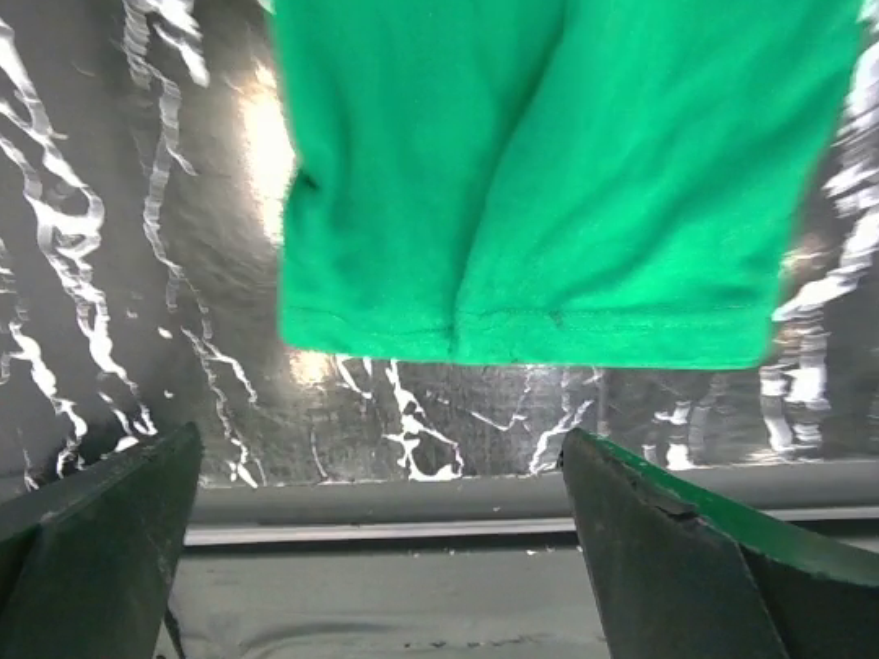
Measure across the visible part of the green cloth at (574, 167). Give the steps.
True size ~ 17.2 cm
Edge pixels: (298, 167), (816, 167)
Size in pixels = 816 - 298 = 518 px
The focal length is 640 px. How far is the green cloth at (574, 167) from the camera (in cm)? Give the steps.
Distance = focal length * true size / size in pixels = 640 * 17.2 / 518 = 21.3 cm
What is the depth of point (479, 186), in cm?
21.7
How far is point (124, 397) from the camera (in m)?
0.282
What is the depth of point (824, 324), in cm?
24.0
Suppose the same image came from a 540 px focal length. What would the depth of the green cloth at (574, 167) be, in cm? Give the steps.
Distance = focal length * true size / size in pixels = 540 * 17.2 / 518 = 17.9 cm
